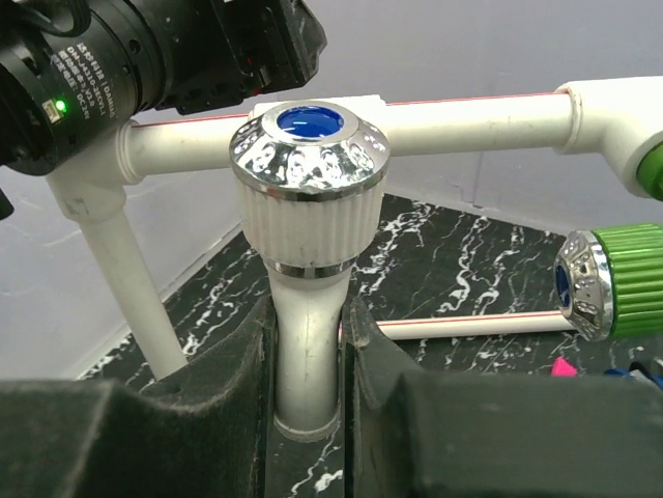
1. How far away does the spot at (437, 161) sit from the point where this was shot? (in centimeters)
About 78.9 cm from the camera.
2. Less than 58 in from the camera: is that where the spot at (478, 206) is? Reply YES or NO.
YES.
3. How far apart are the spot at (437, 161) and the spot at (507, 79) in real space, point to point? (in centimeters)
Somewhere around 17.7 cm.
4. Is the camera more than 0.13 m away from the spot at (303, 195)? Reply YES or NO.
NO.
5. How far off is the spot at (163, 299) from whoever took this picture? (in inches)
27.0 in, roughly.
